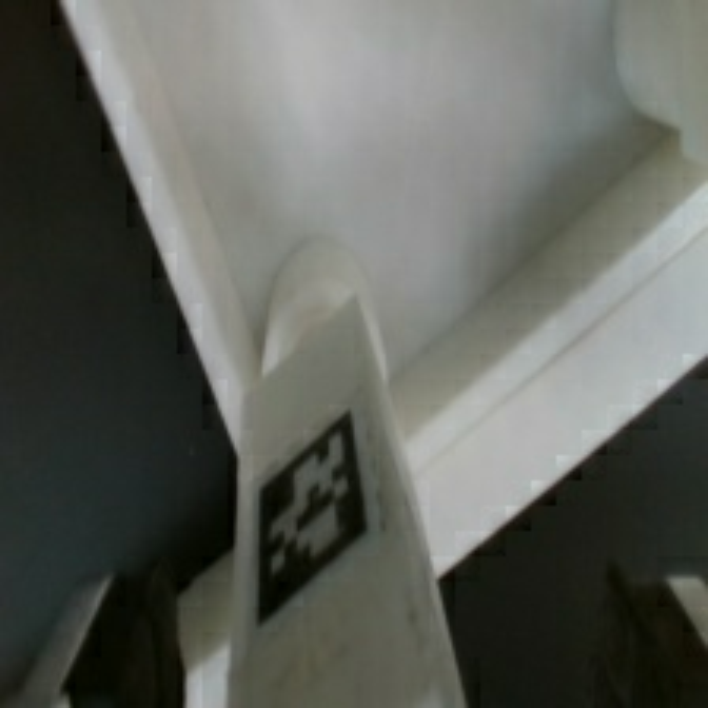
What's the camera depth reading for point x=459, y=238?
Options: 15.6 centimetres | 7.5 centimetres
15.6 centimetres
What distance separates the white tabletop near x=412, y=159 from the camera?
Options: 23.2 centimetres | 15.0 centimetres | 9.7 centimetres
15.0 centimetres
Let me know the depth of point x=421, y=308.
Options: 66.9 centimetres | 32.7 centimetres | 16.0 centimetres
16.0 centimetres
What's the z-distance of point x=406, y=633 from the camera?
Options: 4.8 centimetres | 3.3 centimetres | 9.9 centimetres | 6.9 centimetres
6.9 centimetres
Depth estimate for point x=447, y=434, please.
Options: 7.5 centimetres | 14.0 centimetres | 4.0 centimetres
14.0 centimetres
How far does point x=576, y=440 lie from the point of view of this shot?
Options: 6.9 centimetres | 14.4 centimetres
14.4 centimetres
